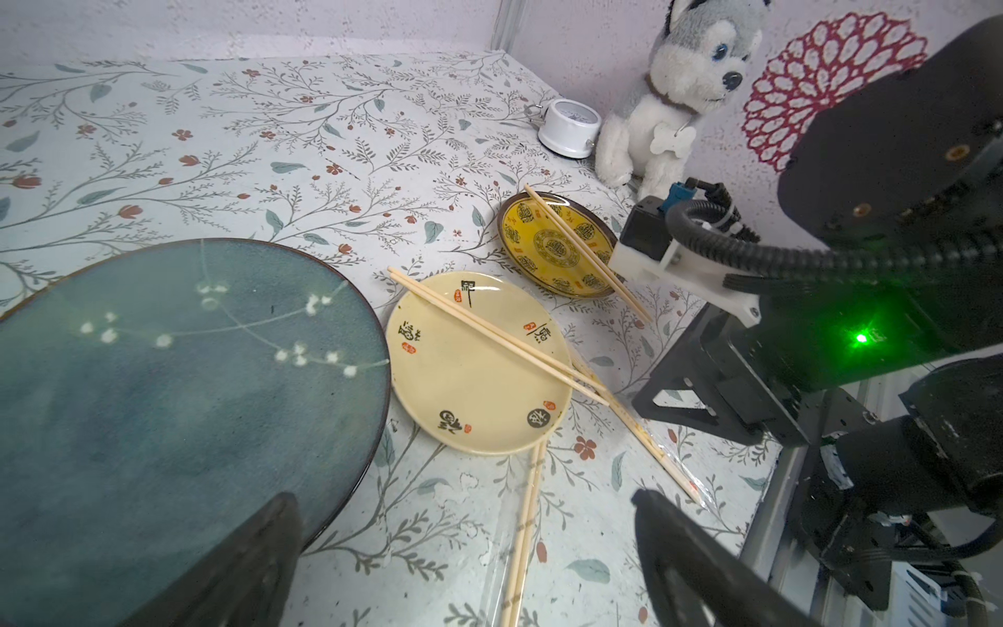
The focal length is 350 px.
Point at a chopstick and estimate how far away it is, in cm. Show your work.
Pixel: (639, 308)
Opposite edges: (524, 187), (652, 323)
Span in pixels = √((652 − 524)² + (323 − 187)²) = 187 px
True span ≈ 19.6 cm
Depth = focal length × true span ÷ span in pixels = 350 × 19.6 ÷ 187 = 36.7 cm
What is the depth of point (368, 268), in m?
0.307
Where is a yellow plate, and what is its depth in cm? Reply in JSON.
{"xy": [478, 397], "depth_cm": 26.0}
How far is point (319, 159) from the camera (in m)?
0.374
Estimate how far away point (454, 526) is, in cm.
21.2
